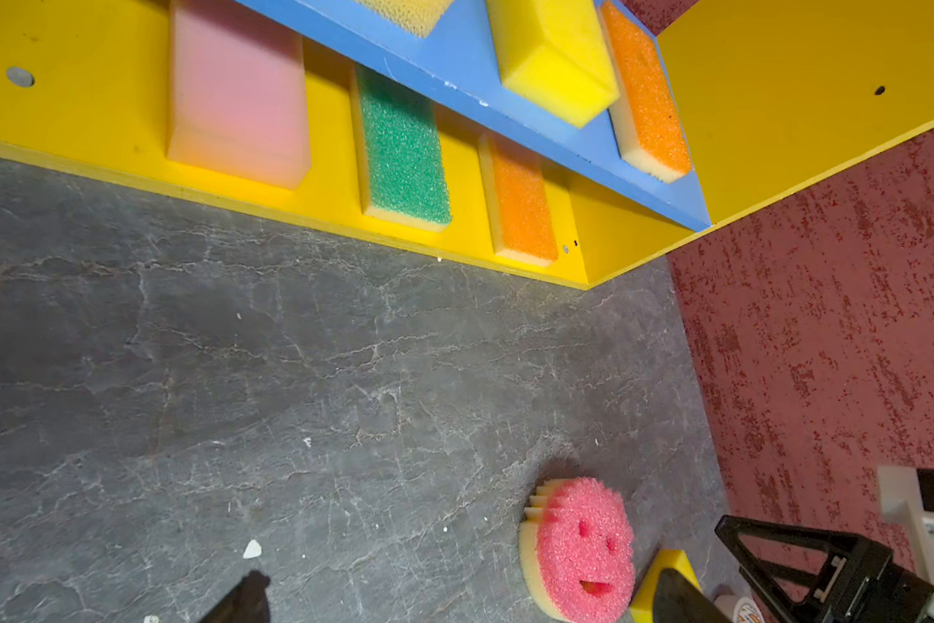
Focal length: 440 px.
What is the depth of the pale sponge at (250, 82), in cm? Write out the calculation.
Physical size ~ 7.5 cm
Edges: (171, 80), (305, 84)
Size in the image = sqrt((305 - 171)**2 + (84 - 80)**2) = 134 px
Distance from the camera = focal length * physical size / size in the image = 440 * 7.5 / 134 = 24.6 cm
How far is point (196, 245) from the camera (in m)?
0.256
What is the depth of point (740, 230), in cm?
66.4
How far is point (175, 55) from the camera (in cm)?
23.6
